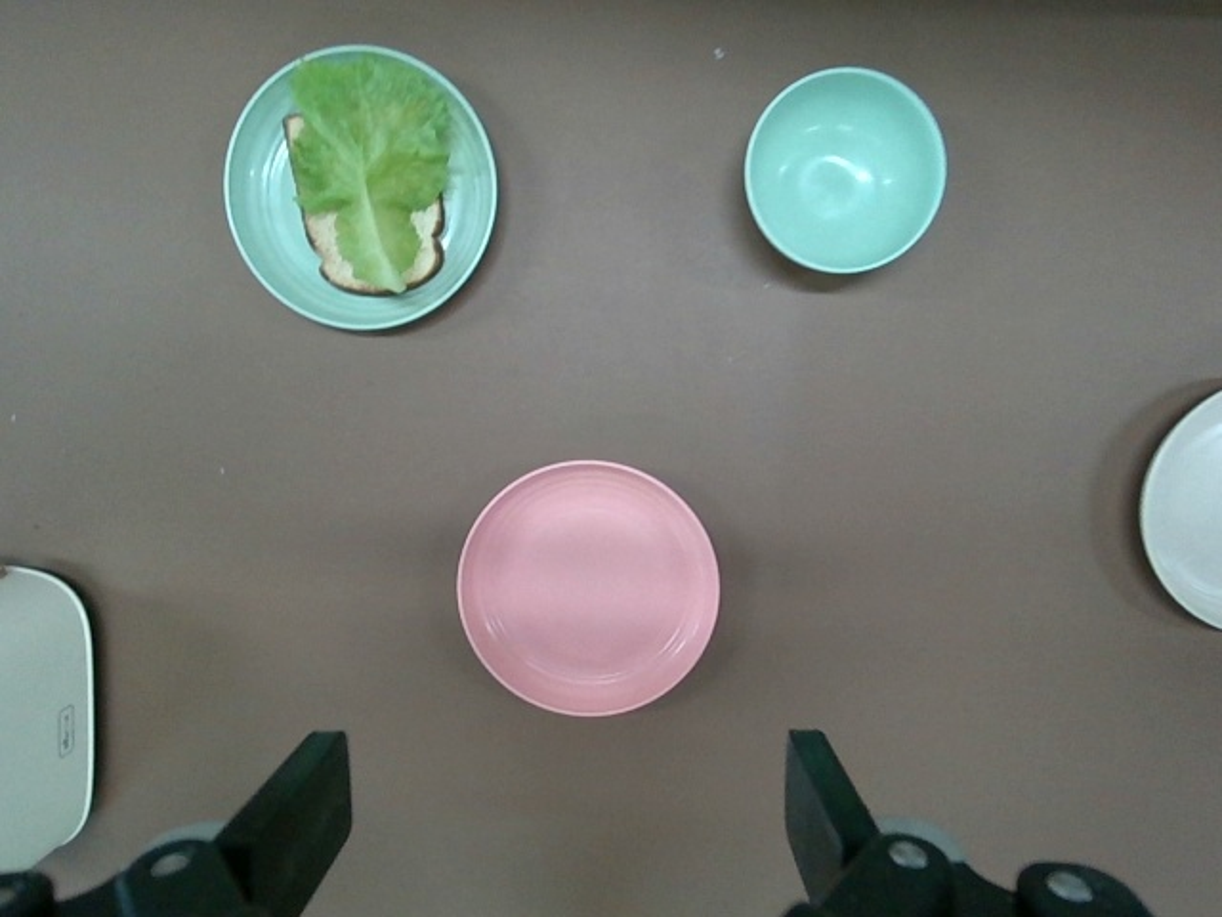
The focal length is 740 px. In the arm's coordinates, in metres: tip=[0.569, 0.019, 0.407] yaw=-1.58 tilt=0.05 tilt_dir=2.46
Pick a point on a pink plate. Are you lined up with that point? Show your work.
Pink plate: at (587, 568)
Where the gripper would land: (620, 481)
Gap right in the picture ~ -0.027 m
Gap up in the picture ~ -0.069 m
Picture right, in the arm's axes = (cos(yaw), sin(yaw)) = (cos(-1.58), sin(-1.58)) = (-0.009, -1.000)
Picture up, in the arm's axes = (-sin(yaw), cos(yaw)) = (1.000, -0.009)
Move = gap right * picture right + gap up * picture up = -0.027 * (-0.009, -1.000) + (-0.069) * (1.000, -0.009) = (-0.069, 0.028) m
Target = tip + move = (0.569, 0.019) + (-0.069, 0.028) = (0.500, 0.047) m
Length of the move = sqrt((-0.069)**2 + 0.028**2) = 0.074 m
Lined up (within 0.02 m)? 0.074 >= 0.02, so no
